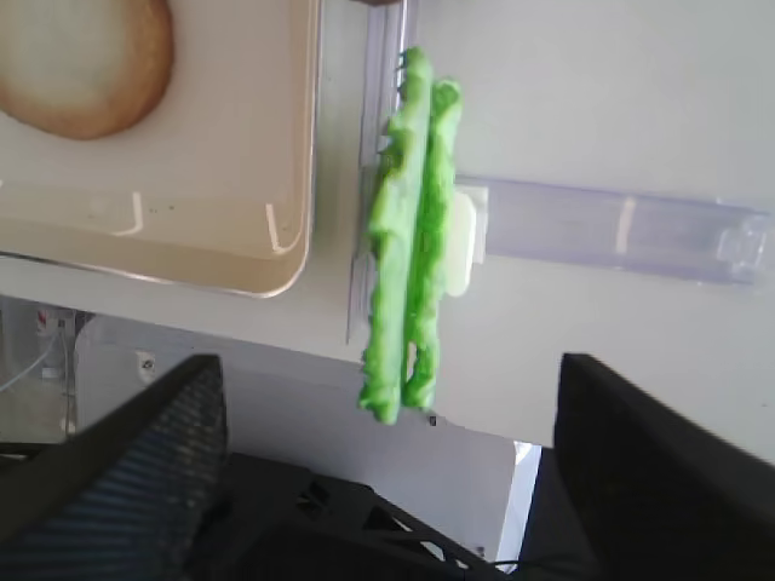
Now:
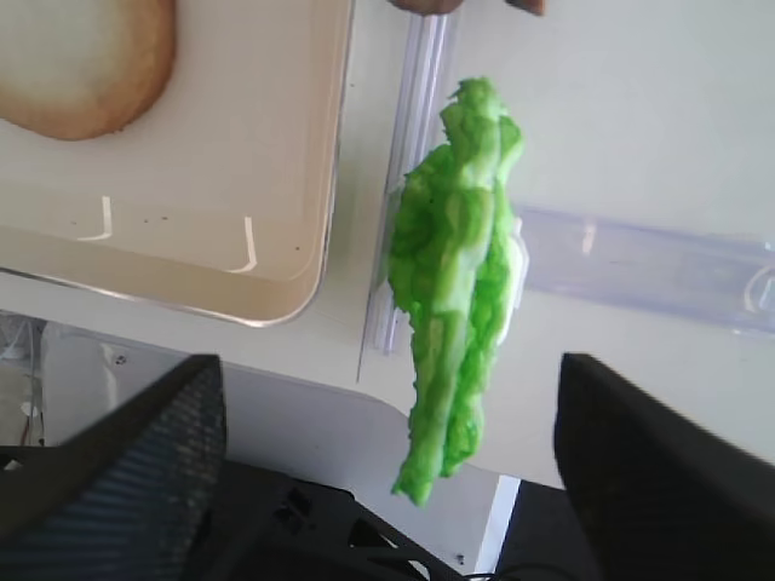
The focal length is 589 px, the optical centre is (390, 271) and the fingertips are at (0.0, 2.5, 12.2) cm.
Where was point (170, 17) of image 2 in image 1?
[167, 26]
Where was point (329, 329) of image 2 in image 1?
[320, 301]
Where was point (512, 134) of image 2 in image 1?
[451, 97]
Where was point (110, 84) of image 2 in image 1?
[118, 87]
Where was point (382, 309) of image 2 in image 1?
[364, 277]
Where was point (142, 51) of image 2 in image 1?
[143, 56]
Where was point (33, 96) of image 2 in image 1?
[52, 102]
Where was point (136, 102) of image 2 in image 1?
[141, 101]
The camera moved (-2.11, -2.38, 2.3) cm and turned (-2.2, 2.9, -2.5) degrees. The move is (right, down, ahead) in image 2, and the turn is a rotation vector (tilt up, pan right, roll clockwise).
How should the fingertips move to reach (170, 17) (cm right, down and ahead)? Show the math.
In image 1: (167, 26)
Lens distortion: small
Corrected for the turn = (167, 26) rotated by (2.2, -2.9, 2.5) degrees = (140, -17)
Shift in y = -17 - 17 = -34 px
Pixels from centre = -17 - 271 = -288 px
Depth = (focal length × move down - pixels from centre × move ahead) / shift = (589 × (-2.38) - (-288) × 2.3) / (-34) = (-1401.82 - (-662.4)) / (-34) = -739.42 / (-34) = 21.7 cm
Right of the camera = (x - centre x) × depth / focal length = (170 - 390) × 21.7 / 589 = -8.1 cm
Down from the camera = (y - centre y) × depth / focal length = (17 - 271) × 21.7 / 589 = -9.4 cm
From the fingertips = (right, down, depth) - fingertips = (-8.1, -9.4, 21.7) - (0.0, 2.5, 12.2) = (-8.1, -11.9, 9.5) cm
Between the fingers? no
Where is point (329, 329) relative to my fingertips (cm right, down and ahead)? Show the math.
In image 1: (320, 301)
Lens distortion: small
Corrected for the turn = (320, 301) rotated by (2.2, -2.9, 2.5) degrees = (289, 275)
Shift in y = 275 - 329 = -54 px
Pixels from centre = 275 - 271 = 4 px
Depth = (focal length × move down - pixels from centre × move ahead) / shift = (589 × (-2.38) - 4 × 2.3) / (-54) = (-1401.82 - 9.2) / (-54) = -1411.02 / (-54) = 26.1 cm
Right of the camera = (x - centre x) × depth / focal length = (329 - 390) × 26.1 / 589 = -2.7 cm
Down from the camera = (y - centre y) × depth / focal length = (329 - 271) × 26.1 / 589 = 2.6 cm
From the fingertips = (right, down, depth) - fingertips = (-2.7, 2.6, 26.1) - (0.0, 2.5, 12.2) = (-2.7, 0.1, 13.9) cm
Between the fingers? no
